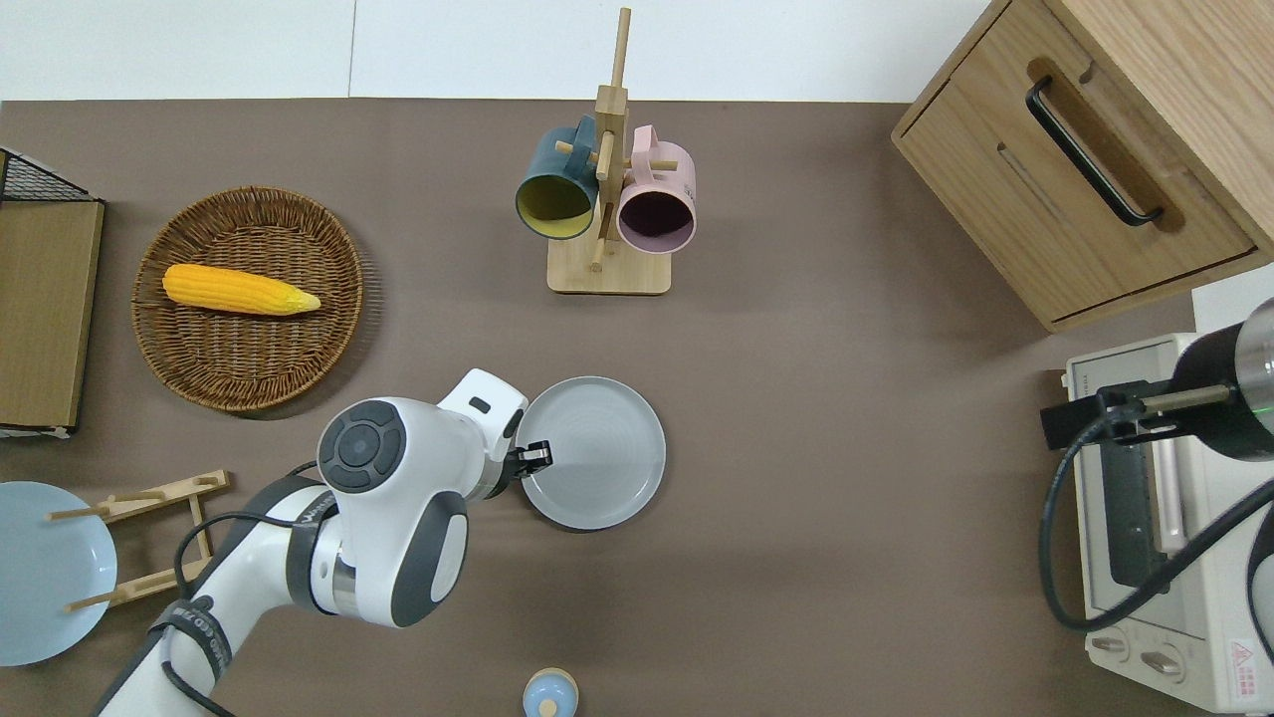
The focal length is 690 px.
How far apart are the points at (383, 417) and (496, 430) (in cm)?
14.3
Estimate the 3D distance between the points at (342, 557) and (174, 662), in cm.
11.6
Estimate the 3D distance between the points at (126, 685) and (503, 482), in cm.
33.4
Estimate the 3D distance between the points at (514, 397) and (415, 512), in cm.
16.1
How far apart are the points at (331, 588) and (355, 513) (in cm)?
6.8
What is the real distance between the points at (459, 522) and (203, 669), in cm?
19.3
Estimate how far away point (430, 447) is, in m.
0.52
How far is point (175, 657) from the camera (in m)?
0.45
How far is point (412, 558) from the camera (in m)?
0.52
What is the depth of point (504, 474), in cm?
69.0
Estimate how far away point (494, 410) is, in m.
0.65
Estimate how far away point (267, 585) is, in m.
0.53
